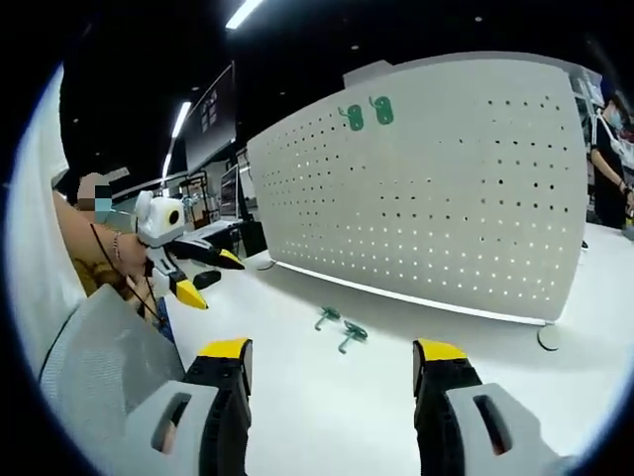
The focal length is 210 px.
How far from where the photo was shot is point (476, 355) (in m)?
0.192

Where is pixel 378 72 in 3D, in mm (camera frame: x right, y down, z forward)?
(683, -2354, 2108)

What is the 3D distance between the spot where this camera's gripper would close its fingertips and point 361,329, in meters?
0.167

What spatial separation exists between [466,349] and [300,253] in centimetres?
41.3

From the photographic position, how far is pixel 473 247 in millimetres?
242

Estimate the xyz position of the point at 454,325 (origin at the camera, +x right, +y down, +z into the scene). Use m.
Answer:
(0.188, 0.123, 0.258)

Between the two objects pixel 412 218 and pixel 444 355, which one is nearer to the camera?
pixel 444 355

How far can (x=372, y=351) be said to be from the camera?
25.4 cm

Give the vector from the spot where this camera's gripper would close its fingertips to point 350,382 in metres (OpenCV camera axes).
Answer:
(0.014, 0.110, 0.084)

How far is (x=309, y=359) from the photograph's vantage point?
0.258 metres

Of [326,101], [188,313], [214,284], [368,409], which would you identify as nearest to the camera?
[368,409]

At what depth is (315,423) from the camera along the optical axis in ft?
0.524

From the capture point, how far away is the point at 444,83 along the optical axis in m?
0.182

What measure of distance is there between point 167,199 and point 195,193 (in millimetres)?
4775

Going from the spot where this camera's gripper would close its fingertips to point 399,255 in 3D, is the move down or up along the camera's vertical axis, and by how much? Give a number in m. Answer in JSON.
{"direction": "up", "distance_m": 0.037}

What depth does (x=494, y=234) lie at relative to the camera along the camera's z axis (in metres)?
0.214

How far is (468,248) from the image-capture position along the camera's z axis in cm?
24.7

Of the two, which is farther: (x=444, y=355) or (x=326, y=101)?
(x=326, y=101)

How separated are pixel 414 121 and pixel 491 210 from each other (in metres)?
0.158

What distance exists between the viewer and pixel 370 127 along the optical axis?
281mm

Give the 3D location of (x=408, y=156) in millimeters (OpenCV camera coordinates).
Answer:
(112, -124, 262)

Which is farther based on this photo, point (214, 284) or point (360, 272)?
point (214, 284)

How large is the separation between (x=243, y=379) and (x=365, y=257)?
1.081 ft

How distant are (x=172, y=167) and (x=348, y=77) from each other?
15.028 feet

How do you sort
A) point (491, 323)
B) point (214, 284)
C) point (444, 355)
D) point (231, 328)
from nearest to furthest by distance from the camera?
point (444, 355) < point (491, 323) < point (231, 328) < point (214, 284)

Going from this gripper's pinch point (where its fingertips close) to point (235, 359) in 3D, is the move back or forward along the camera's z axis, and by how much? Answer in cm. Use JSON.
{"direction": "back", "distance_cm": 5.1}

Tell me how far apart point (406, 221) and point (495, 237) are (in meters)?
0.138
